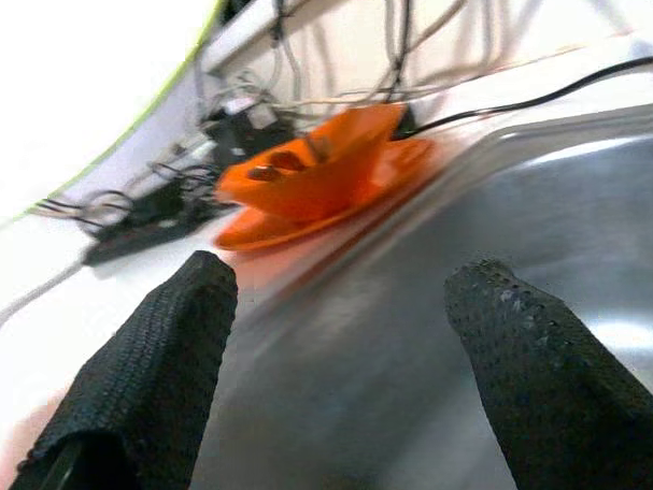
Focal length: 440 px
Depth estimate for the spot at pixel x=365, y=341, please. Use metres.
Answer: approx. 0.284 metres
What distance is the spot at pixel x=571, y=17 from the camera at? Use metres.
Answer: approx. 0.364 metres
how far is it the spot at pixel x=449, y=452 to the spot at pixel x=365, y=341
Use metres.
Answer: approx. 0.118 metres
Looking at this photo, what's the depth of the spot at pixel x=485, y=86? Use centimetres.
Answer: approx. 44.8 centimetres
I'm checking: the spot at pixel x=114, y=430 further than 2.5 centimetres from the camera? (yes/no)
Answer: yes
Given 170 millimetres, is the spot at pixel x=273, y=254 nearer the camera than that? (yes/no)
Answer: no
